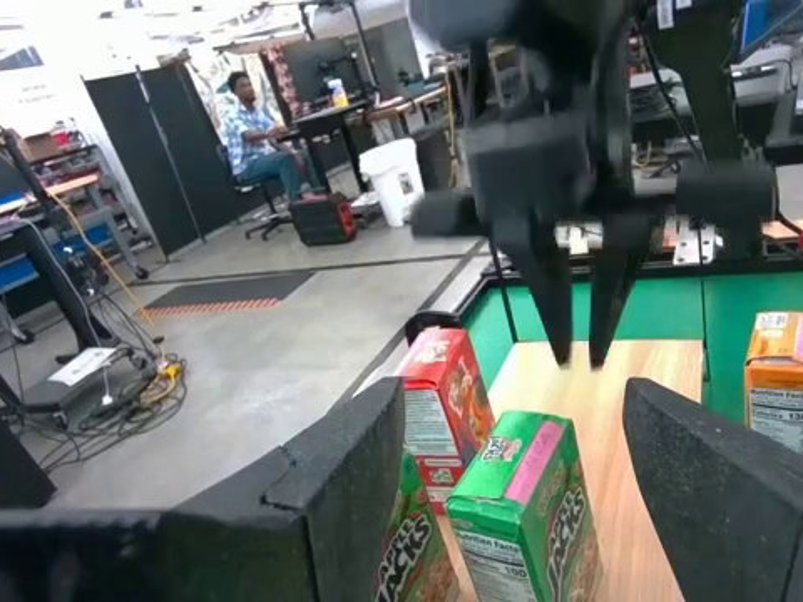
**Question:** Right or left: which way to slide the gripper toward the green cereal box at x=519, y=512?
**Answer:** Right, judging by the image.

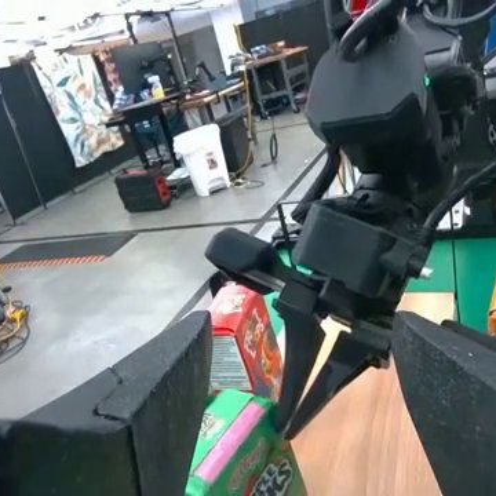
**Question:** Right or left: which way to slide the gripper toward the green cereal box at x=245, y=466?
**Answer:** Left, judging by the image.

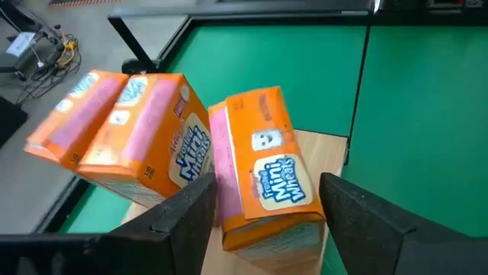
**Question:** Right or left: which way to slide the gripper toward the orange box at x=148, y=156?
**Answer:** Left, judging by the image.

